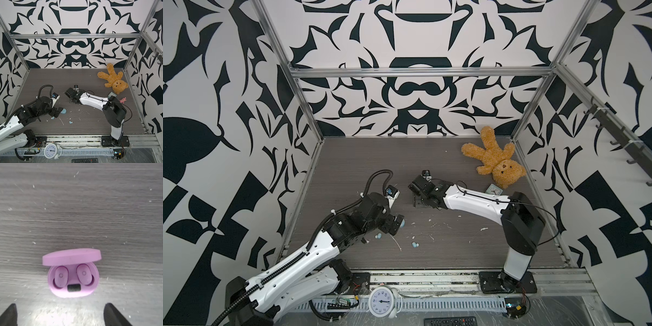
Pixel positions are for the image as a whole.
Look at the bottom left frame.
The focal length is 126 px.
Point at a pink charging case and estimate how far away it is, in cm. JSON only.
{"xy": [72, 278], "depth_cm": 13.8}
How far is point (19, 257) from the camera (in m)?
0.164
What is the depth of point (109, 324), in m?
0.081
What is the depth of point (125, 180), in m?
0.161
